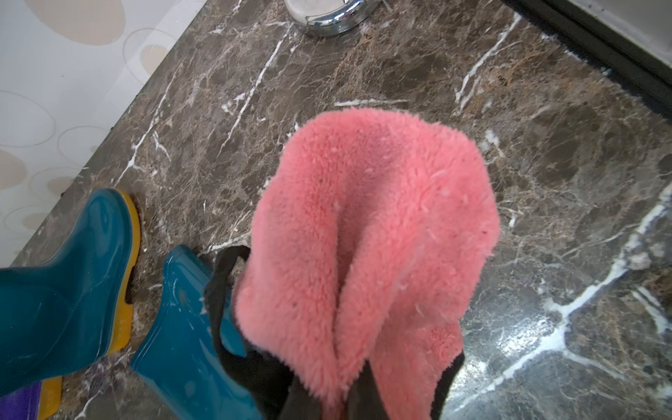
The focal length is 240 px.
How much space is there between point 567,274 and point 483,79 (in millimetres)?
178

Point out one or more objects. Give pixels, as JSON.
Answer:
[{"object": "pink cloth", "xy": [363, 236]}]

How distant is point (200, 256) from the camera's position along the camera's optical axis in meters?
0.335

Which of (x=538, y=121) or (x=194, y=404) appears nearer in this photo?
(x=538, y=121)

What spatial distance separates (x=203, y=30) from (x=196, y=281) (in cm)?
36.5

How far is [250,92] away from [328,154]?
0.303m

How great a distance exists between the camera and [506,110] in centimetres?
21.9

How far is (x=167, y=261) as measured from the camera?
1.032 ft

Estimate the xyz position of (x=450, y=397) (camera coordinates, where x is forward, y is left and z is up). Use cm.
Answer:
(21.2, -10.5, -15.9)

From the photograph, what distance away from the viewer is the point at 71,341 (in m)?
0.312

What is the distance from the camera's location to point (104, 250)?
1.143 ft

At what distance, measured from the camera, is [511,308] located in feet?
0.664

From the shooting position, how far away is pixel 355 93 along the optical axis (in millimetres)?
274

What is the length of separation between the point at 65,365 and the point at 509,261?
537mm

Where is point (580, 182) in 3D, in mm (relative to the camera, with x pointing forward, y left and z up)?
(195, -205, 20)

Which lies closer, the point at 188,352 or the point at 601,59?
the point at 601,59

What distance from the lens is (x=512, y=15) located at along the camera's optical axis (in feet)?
0.738
